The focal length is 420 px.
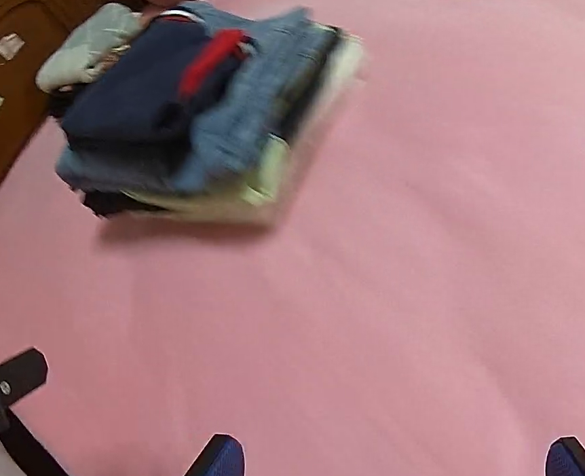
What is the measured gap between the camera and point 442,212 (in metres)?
0.411

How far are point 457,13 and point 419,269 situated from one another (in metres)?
0.502

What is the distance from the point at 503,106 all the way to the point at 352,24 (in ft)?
1.176

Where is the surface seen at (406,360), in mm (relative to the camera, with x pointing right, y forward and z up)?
(99, 343, -106)

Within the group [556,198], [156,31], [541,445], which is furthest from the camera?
[156,31]

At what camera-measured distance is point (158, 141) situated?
43.8 centimetres

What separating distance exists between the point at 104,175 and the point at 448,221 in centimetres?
41.0

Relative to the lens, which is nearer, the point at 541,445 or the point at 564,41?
the point at 541,445

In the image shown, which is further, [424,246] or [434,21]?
[434,21]

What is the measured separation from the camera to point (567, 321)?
305mm

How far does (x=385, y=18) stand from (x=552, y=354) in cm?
62.0

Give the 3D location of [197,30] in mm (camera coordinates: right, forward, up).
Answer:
(-139, 510, 284)

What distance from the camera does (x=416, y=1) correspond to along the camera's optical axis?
0.670 metres

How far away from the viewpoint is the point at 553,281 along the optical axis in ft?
1.077

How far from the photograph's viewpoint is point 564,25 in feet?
1.664

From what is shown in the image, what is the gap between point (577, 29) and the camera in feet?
1.618

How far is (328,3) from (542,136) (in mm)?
562

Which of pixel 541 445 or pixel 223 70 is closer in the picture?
pixel 541 445

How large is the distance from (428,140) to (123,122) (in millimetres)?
348

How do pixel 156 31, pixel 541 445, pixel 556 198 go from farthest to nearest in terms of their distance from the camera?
pixel 156 31, pixel 556 198, pixel 541 445

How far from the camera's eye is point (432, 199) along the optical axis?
425mm

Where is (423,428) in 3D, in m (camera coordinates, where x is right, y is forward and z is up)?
(0.106, 0.307, -0.157)

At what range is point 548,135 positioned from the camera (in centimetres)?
41.2
